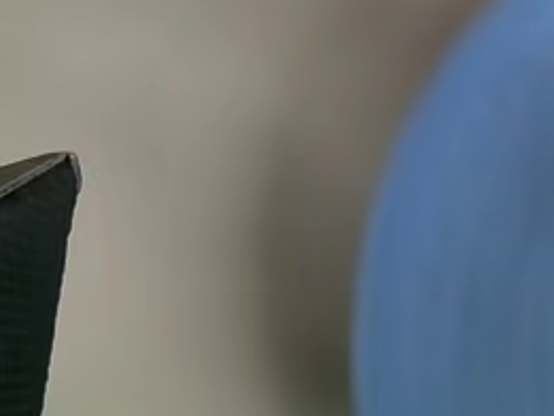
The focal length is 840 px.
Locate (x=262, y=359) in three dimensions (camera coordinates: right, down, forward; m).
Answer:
(-0.003, 0.030, 0.172)

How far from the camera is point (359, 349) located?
0.161 m

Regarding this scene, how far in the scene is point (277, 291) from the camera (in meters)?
0.177

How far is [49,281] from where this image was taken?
3.71 inches

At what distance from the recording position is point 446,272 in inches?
6.56

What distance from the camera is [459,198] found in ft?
0.555

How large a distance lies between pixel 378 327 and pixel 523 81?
0.060m

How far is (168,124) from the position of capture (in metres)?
0.186

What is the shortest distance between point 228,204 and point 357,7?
0.059 m

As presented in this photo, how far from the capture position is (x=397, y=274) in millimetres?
165

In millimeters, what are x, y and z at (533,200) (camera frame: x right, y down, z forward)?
(53, -2, 172)

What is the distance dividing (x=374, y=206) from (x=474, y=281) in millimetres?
28

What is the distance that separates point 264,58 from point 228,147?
24 mm

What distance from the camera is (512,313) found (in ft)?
0.549

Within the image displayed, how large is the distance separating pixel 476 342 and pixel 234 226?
0.179 ft

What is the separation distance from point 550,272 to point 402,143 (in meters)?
0.040

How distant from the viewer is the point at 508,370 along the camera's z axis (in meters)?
0.164

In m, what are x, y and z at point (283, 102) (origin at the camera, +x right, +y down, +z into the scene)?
(0.002, -0.024, 0.190)
